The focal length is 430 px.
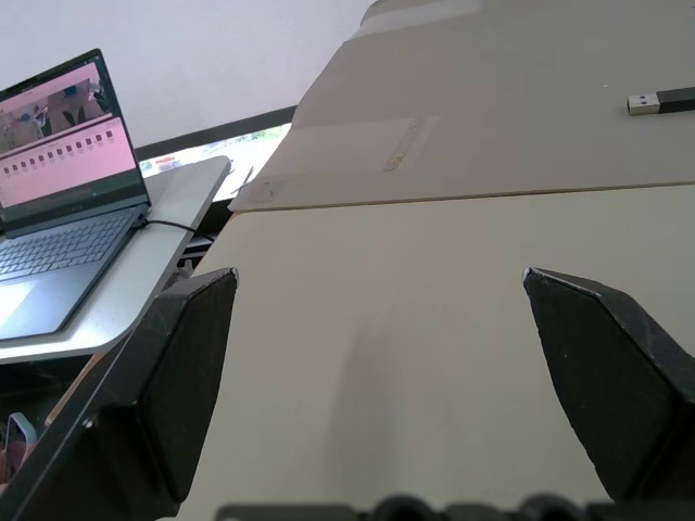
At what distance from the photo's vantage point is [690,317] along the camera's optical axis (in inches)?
5.44

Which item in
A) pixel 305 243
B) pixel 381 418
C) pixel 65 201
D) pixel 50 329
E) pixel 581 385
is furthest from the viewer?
pixel 65 201

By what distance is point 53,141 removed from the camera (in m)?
0.597

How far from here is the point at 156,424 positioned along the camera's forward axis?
62mm

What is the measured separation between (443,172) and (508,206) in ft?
0.172

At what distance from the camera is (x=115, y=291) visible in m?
0.437

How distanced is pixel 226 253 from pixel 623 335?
0.752 feet

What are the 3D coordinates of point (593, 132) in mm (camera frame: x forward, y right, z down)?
(228, 132, -70)

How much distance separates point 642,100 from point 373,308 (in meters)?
0.187

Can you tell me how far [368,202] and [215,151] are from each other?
567mm

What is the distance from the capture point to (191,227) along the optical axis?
20.14 inches

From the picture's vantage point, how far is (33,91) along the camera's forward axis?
595 mm

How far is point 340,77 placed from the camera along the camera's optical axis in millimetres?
435

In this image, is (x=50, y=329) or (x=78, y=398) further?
(x=50, y=329)

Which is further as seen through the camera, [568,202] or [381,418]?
[568,202]

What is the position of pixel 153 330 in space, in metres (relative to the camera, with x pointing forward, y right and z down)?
(0.068, -0.031, 0.011)

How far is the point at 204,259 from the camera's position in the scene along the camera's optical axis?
26.8 centimetres

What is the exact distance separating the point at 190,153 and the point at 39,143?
0.227m

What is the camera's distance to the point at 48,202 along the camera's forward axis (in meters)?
0.618

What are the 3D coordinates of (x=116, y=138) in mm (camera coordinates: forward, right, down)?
(566, -306, -165)

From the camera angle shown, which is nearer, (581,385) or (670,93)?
(581,385)

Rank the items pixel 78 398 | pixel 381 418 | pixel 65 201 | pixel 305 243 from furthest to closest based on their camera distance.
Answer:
pixel 65 201
pixel 305 243
pixel 381 418
pixel 78 398

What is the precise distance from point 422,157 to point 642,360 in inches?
8.59
